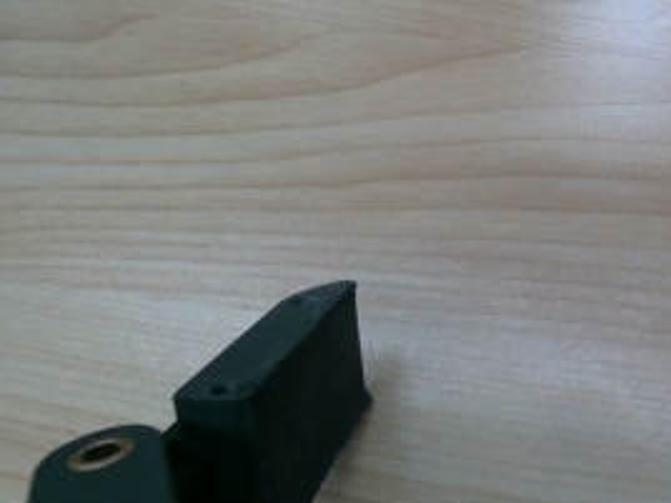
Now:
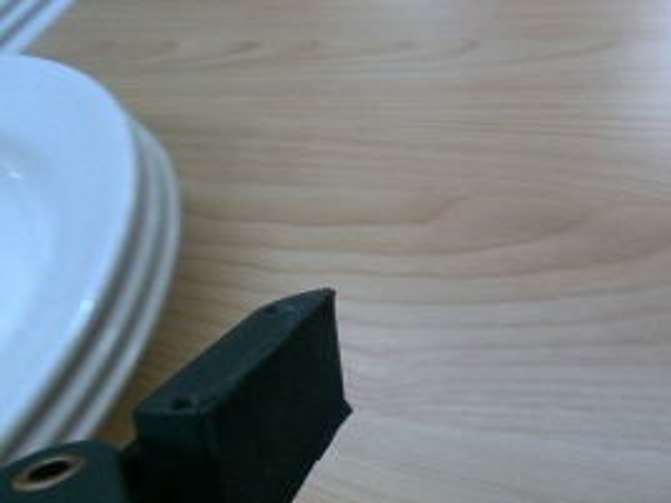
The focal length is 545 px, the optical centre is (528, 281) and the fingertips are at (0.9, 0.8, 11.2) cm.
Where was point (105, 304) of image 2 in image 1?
out of view
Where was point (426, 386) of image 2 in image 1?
[16, 234]
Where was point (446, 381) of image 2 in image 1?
[45, 228]
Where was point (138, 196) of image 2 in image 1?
out of view
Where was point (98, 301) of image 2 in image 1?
out of view
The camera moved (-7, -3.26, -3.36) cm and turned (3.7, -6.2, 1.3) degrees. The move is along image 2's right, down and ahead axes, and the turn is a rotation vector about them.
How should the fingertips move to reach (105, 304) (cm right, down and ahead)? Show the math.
Same point in image 1: out of view, so can't triangulate
Depth ≈ 13.5 cm
Right of the camera = (x - centre x) × depth / focal length = (105 - 528) × 13.5 / 545 = -10.5 cm
Down from the camera = (y - centre y) × depth / focal length = (304 - 281) × 13.5 / 545 = 0.6 cm
From the fingertips = (right, down, depth) - fingertips = (-10.5, 0.6, 13.5) - (0.9, 0.8, 11.2) = (-11.4, -0.2, 2.3) cm
Between the fingers? no
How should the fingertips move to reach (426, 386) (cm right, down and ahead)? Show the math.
Same point in image 1: (16, 234)
Lens distortion: small
With the camera's turn undone = (16, 234) rotated by (-3.7, 6.2, -1.3) degrees = (118, 282)
Shift in x = 118 - 426 = -308 px
Pixels from centre = 118 - 528 = -410 px
Depth = (focal length × move right - pixels from centre × move ahead) / shift = (545 × (-7) - (-410) × (-3.36)) / (-308) = (-3815 - 1377.6) / (-308) = -5192.6 / (-308) = 16.9 cm
Right of the camera = (x - centre x) × depth / focal length = (426 - 528) × 16.9 / 545 = -3.2 cm
Down from the camera = (y - centre y) × depth / focal length = (386 - 281) × 16.9 / 545 = 3.3 cm
From the fingertips = (right, down, depth) - fingertips = (-3.2, 3.3, 16.9) - (0.9, 0.8, 11.2) = (-4.1, 2.5, 5.7) cm
Between the fingers? no
